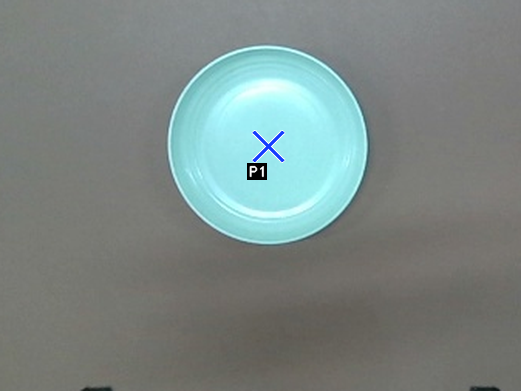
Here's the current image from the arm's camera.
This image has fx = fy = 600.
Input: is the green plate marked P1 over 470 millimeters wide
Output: No
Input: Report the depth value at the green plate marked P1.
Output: 612 millimeters
